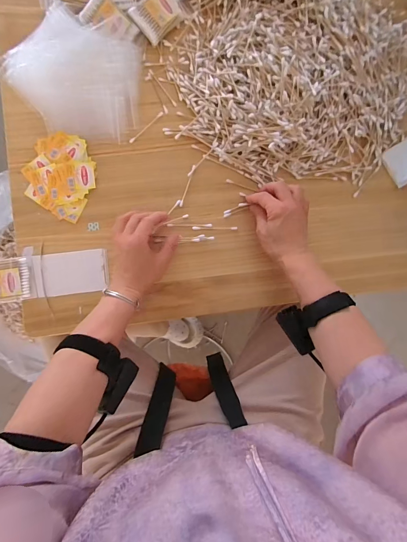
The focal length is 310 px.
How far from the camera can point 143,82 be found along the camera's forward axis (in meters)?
0.48

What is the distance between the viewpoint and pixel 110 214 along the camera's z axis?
475 millimetres

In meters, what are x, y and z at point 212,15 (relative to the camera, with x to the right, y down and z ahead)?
(0.014, -0.412, 0.496)

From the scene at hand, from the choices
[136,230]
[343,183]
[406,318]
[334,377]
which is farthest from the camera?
[406,318]

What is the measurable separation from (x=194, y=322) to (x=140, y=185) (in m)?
0.49

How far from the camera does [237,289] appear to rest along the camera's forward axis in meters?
0.46

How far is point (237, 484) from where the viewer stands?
257 millimetres

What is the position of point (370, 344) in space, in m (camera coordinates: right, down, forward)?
(0.191, 0.084, 0.353)

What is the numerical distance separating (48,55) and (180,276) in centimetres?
36.4

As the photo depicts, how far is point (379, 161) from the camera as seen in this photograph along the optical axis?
50.4 centimetres

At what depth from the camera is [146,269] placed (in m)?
0.41

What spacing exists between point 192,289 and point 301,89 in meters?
0.34

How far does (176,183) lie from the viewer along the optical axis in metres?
0.48

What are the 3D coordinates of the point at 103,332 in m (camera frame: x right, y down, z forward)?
(-0.118, 0.073, 0.364)

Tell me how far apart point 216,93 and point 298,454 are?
480 mm

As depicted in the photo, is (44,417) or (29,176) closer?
(44,417)

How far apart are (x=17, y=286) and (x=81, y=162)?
0.669ft

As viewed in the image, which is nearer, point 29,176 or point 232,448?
point 232,448

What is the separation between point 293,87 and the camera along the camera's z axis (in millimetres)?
462

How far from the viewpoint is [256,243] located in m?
0.47

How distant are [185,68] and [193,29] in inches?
2.54

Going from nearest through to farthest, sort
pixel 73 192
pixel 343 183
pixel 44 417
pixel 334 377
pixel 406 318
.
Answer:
pixel 44 417 → pixel 334 377 → pixel 73 192 → pixel 343 183 → pixel 406 318

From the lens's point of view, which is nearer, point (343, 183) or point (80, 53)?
point (80, 53)
